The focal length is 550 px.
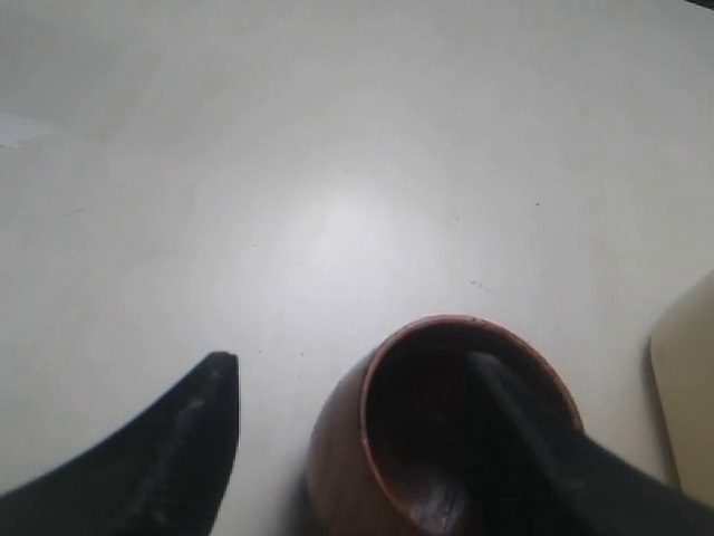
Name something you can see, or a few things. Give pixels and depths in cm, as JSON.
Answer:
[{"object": "wooden cup", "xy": [347, 447], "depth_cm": 14.9}]

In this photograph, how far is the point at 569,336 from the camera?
0.911ft

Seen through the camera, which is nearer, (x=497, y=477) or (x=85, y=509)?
(x=85, y=509)

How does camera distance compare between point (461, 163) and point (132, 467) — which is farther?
point (461, 163)

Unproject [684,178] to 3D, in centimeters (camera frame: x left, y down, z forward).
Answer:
(-22.2, -4.7, 37.6)

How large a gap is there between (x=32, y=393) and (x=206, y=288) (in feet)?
0.251

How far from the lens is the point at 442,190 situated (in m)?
0.319

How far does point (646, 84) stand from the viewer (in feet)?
1.430

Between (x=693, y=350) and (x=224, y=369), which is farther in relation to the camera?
(x=693, y=350)

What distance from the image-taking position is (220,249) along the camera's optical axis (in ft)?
0.863

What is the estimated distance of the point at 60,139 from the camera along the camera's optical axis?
0.281 meters

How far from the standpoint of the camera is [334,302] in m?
0.260

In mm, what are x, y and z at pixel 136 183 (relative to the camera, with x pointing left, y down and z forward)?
(109, -32, 275)

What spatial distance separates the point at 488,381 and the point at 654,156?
13.55 inches

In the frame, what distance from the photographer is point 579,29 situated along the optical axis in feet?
1.524

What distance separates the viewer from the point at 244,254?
26.5 cm

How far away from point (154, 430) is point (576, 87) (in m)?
0.409
